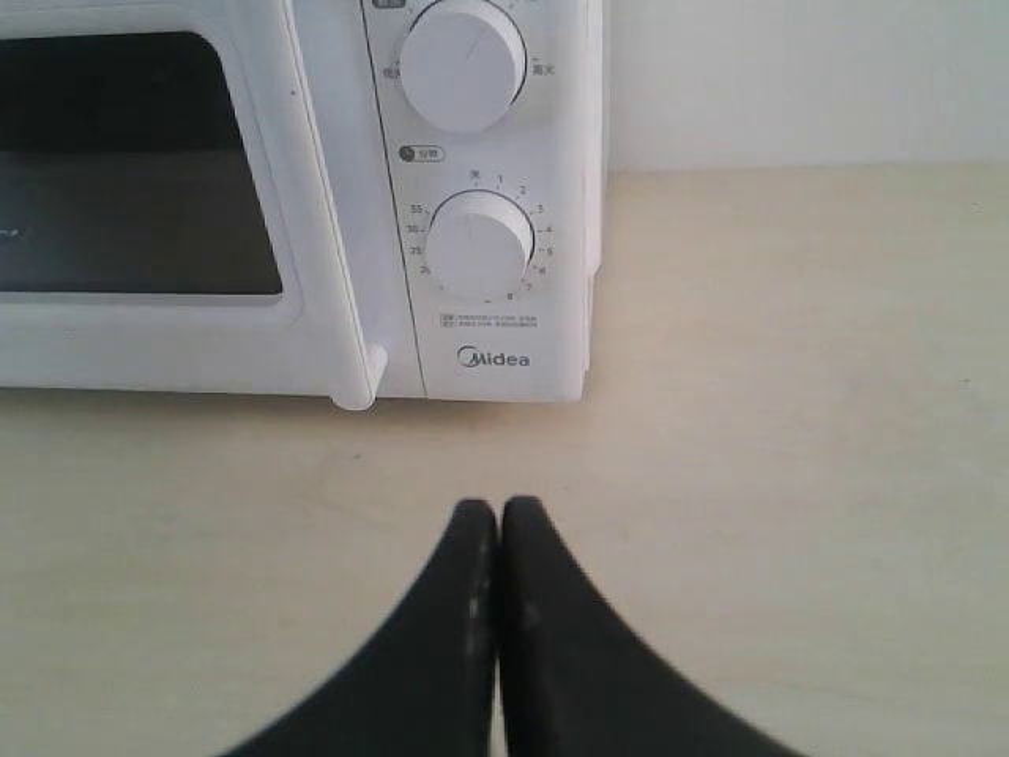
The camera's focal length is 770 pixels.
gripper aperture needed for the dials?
Width-wise, one of the dials comes in at 0.044 m.
